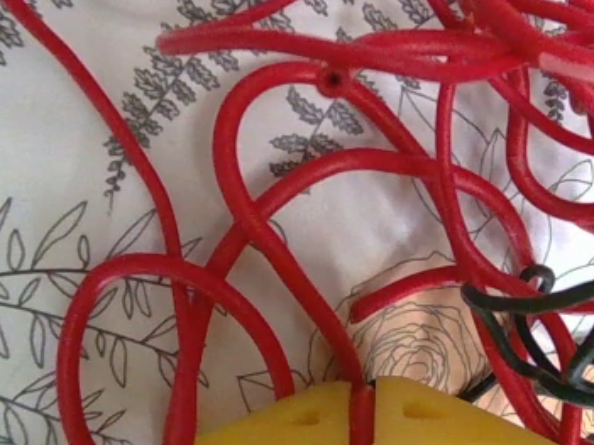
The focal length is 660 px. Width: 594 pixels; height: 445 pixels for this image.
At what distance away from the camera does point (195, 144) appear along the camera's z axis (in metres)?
0.08

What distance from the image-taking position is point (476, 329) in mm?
98

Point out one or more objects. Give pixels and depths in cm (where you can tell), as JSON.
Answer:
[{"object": "red cable", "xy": [562, 21]}, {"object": "tabletop", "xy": [5, 190], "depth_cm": 7.8}]

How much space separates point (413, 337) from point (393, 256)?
0.047 feet

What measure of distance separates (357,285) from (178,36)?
43 mm

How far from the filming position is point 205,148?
0.09 m

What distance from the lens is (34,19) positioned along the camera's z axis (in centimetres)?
7.4

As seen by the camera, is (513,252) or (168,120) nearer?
(168,120)

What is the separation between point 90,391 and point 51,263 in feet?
0.06

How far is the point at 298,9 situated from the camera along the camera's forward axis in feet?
0.27

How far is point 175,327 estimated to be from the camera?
89 millimetres

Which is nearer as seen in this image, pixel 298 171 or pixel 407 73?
pixel 407 73

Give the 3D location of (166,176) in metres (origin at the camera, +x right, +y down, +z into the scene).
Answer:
(-0.016, -0.006, 0.084)

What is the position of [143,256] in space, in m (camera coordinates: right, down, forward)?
(-0.019, 0.004, 0.084)

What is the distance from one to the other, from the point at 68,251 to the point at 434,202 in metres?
0.05

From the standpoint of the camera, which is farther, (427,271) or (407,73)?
(427,271)

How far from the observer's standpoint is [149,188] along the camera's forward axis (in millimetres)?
83

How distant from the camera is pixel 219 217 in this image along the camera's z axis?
8.7cm
